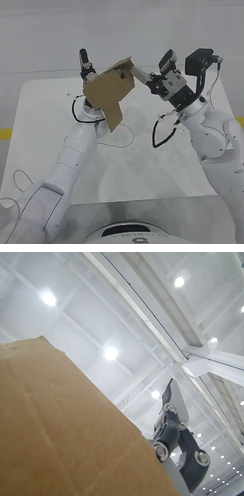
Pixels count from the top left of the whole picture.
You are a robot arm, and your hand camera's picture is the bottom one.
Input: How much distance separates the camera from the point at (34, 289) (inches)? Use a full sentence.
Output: From where the picture was taken, the point at (34, 289) is about 198.9 in away.
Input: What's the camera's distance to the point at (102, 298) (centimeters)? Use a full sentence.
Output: Measured from the camera, the point at (102, 298) is 556.1 cm away.
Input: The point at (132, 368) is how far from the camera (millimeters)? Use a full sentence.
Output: The point at (132, 368) appears at a camera distance of 6757 mm.
